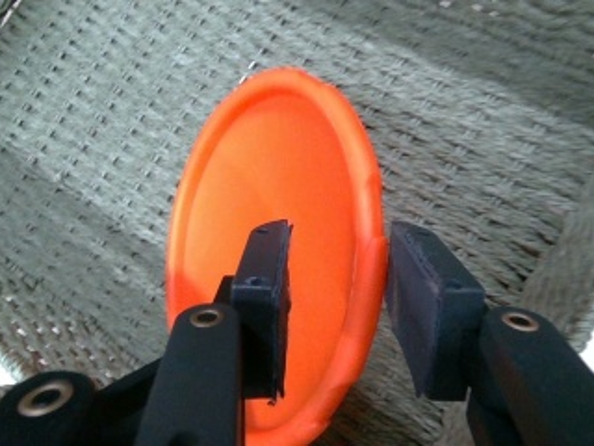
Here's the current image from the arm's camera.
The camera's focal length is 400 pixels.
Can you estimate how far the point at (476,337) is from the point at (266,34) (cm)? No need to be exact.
My estimate is 22 cm.

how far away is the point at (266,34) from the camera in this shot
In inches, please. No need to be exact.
I'd say 10 in.

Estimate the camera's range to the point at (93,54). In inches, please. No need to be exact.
The depth is 11 in.

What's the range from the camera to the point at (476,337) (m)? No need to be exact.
The point at (476,337) sits about 0.07 m away.

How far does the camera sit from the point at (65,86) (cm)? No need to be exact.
Its depth is about 27 cm.

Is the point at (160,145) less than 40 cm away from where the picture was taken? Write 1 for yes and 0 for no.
1

